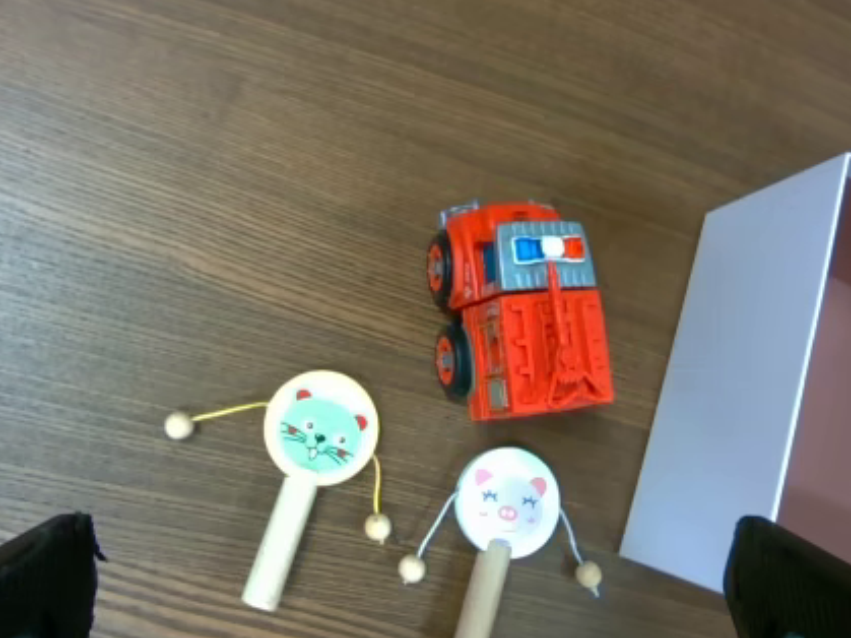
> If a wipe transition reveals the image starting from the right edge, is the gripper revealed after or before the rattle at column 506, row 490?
After
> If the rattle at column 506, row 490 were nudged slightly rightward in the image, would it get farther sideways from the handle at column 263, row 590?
Yes
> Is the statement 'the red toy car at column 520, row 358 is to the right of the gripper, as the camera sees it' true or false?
True
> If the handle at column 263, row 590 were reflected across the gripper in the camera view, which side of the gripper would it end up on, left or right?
Right
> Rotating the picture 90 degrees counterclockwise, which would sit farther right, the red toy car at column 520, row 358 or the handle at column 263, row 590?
The handle
